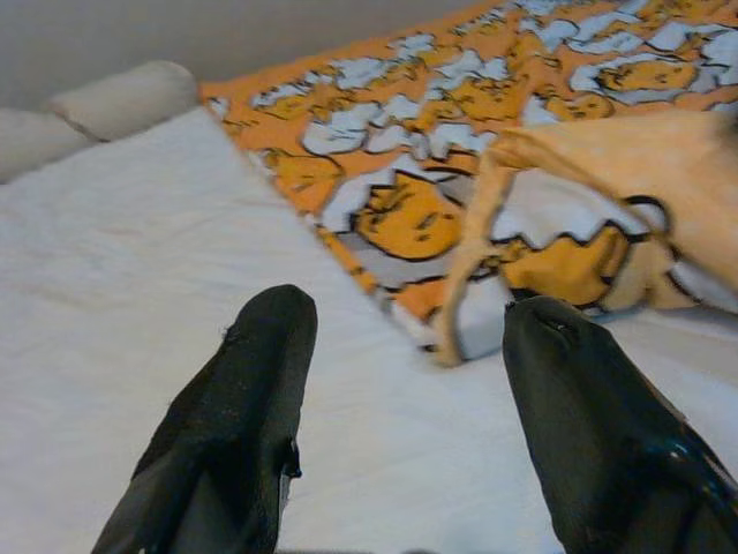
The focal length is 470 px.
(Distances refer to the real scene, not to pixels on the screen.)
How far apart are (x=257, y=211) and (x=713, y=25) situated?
77.6 cm

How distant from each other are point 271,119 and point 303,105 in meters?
0.065

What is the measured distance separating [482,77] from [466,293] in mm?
575

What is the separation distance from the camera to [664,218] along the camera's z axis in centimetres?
31.1

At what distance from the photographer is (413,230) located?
0.472 metres

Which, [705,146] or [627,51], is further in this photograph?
[627,51]

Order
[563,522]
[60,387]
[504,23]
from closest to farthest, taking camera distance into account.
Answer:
[563,522] < [60,387] < [504,23]

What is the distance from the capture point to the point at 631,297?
335 millimetres

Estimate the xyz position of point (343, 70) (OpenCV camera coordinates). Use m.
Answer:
(-0.062, -0.435, 0.977)

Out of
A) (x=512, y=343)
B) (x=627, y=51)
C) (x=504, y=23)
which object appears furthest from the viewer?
(x=504, y=23)

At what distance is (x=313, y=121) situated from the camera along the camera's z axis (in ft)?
2.555

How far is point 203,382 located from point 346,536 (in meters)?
0.242

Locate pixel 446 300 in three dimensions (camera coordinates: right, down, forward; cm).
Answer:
(5.5, 1.5, 35.1)

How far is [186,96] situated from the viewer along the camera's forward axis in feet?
3.339

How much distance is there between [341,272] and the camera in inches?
18.18

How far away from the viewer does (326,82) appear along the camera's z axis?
933 millimetres

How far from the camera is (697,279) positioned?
1.018ft

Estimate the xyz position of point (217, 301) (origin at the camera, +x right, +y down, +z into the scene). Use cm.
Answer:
(-15.5, 2.1, 47.0)

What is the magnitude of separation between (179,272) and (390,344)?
28.0 cm

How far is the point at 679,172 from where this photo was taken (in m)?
0.315

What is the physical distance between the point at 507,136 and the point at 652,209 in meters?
0.144

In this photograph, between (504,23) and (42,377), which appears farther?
(504,23)

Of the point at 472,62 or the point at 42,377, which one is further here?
the point at 472,62
